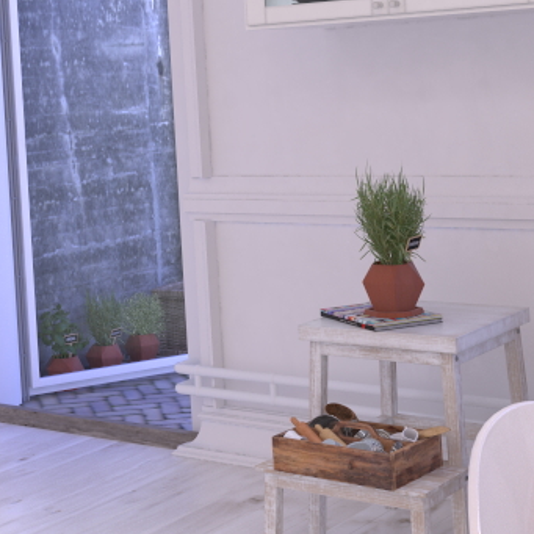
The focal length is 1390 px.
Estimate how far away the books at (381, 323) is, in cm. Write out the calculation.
Edges: (320, 312), (439, 323)
Physical size ≈ 28.0 cm
Apparent size = √((439 - 320)² + (323 - 312)²) = 120 px
Depth = focal length · physical size / apparent size = 1390 · 28.0 / 120 = 324.3 cm
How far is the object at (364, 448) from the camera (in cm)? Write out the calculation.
Edges: (275, 435), (443, 465)
Physical size ≈ 37.0 cm
Apparent size = √((443 - 275)² + (465 - 435)²) = 171 px
Depth = focal length · physical size / apparent size = 1390 · 37.0 / 171 = 300.8 cm
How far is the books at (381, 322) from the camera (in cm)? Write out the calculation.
Edges: (321, 317), (442, 317)
Physical size ≈ 28.2 cm
Apparent size = 442 - 321 = 121 px
Depth = focal length · physical size / apparent size = 1390 · 28.2 / 121 = 324.0 cm
